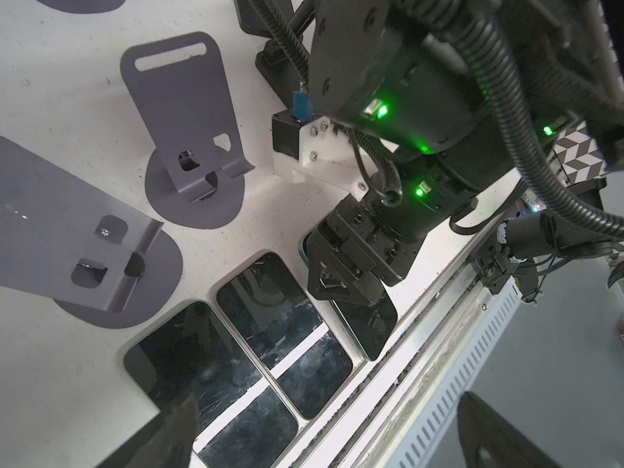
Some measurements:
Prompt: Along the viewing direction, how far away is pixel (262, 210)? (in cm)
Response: 27.7 centimeters

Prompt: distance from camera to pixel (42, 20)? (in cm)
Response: 23.9 centimeters

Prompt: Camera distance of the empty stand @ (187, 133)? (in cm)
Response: 18.3 centimeters

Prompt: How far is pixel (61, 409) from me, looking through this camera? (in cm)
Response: 18.0 centimeters

